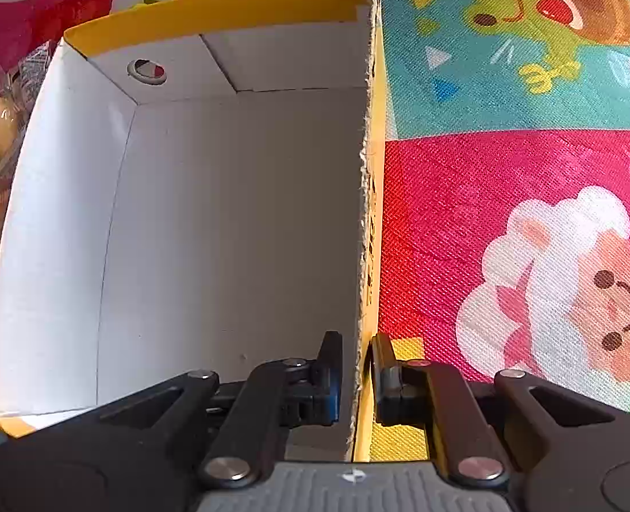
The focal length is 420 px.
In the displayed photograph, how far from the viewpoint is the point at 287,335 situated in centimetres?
18.2

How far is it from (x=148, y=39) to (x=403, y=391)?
0.170 m

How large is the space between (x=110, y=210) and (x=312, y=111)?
11.4 cm

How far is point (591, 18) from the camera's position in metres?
0.205

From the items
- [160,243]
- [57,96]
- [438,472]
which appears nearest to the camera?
[438,472]

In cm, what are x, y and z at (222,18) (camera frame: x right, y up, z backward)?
(-3.9, 9.5, -15.1)

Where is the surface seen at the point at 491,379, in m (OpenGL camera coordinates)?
(0.081, -0.059, -0.182)

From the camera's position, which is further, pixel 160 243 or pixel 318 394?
pixel 160 243

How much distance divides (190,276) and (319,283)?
0.063 meters

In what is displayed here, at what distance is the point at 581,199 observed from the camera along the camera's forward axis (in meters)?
0.189

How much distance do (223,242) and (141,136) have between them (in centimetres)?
7.4

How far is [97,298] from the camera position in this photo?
0.195m

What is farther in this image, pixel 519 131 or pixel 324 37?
pixel 519 131

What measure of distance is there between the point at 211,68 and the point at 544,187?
174 millimetres

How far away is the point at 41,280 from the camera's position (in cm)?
16.2

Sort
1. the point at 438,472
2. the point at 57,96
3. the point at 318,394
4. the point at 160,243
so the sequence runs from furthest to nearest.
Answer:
the point at 160,243
the point at 57,96
the point at 318,394
the point at 438,472

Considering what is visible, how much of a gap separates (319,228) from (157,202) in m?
0.084

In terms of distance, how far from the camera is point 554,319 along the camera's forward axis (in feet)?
0.595

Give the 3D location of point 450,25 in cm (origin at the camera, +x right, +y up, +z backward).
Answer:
(7.9, 13.8, -21.9)

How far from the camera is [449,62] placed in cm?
21.5

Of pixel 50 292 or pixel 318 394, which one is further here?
pixel 50 292

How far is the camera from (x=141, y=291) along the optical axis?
19.8cm

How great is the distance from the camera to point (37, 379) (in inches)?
6.15
